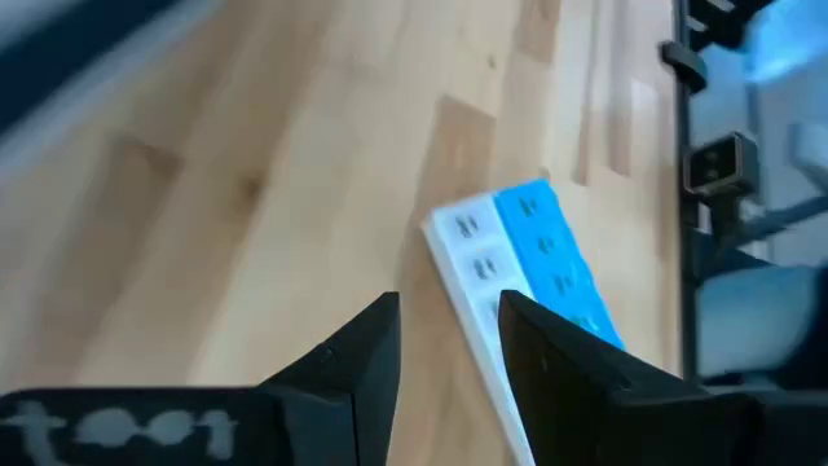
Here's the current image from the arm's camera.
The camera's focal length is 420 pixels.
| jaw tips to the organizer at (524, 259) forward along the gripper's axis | 14 cm. |
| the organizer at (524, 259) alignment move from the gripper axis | Right: 5 cm, down: 4 cm. |
